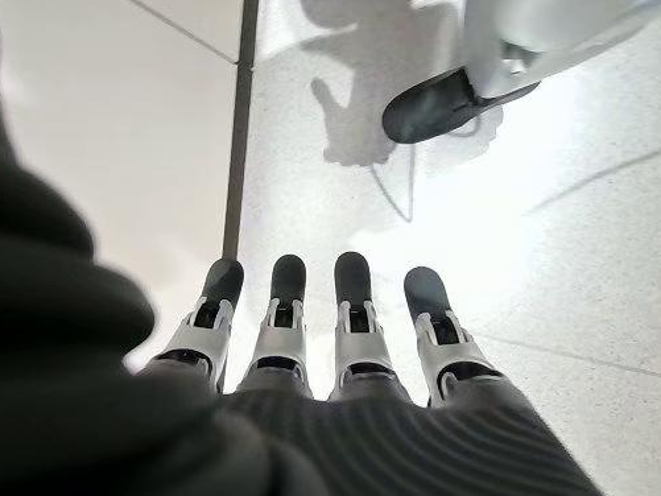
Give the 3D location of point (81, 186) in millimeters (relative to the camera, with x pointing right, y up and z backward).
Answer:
(-182, 46, -272)

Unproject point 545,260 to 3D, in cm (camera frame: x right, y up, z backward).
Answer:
(26.3, -1.6, -51.7)

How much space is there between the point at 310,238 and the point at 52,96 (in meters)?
0.356

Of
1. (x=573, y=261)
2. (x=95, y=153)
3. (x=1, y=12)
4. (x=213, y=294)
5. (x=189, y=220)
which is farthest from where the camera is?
(x=573, y=261)

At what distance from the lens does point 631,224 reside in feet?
1.621

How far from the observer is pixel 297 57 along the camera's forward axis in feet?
1.734

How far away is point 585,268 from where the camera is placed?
1.673 ft

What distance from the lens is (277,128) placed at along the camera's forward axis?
1.778 ft

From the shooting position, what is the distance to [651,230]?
0.491 m

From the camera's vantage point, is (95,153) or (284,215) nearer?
(95,153)

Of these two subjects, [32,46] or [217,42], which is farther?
[217,42]

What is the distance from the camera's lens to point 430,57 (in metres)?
0.507

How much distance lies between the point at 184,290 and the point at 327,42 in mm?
362

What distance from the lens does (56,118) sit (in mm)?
248

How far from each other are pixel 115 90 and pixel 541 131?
18.11 inches

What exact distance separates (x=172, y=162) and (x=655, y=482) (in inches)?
27.59

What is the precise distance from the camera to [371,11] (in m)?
0.509

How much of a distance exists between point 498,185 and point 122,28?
43.5 centimetres

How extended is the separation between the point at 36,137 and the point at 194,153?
0.174 meters

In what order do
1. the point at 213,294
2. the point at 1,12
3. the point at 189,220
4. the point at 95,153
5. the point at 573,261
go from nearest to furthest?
the point at 213,294
the point at 1,12
the point at 95,153
the point at 189,220
the point at 573,261

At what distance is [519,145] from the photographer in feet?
1.658

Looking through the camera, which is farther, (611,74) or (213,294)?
(611,74)

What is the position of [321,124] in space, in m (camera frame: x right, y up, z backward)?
(-0.014, 0.165, -0.536)
